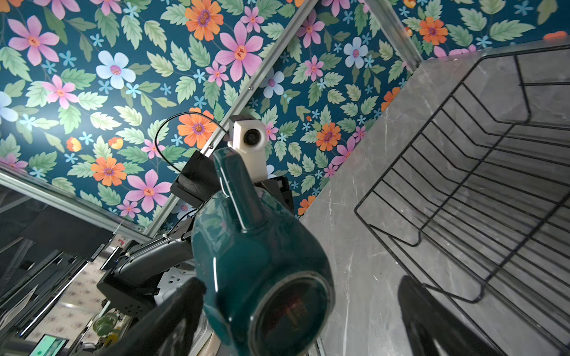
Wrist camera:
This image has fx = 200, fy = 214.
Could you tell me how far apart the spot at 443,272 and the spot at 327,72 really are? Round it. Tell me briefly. It comes to 60 centimetres.
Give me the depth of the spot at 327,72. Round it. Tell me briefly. The depth is 68 centimetres.
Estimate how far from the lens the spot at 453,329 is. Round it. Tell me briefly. 6 centimetres.
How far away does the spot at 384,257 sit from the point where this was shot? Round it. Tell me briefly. It's about 41 centimetres away.
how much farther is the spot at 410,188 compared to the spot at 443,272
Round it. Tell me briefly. Just about 13 centimetres.
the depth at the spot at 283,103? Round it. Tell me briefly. That's 68 centimetres.
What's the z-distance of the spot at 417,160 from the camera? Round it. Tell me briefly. Depth: 48 centimetres.
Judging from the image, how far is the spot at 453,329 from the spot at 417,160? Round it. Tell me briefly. About 48 centimetres apart.
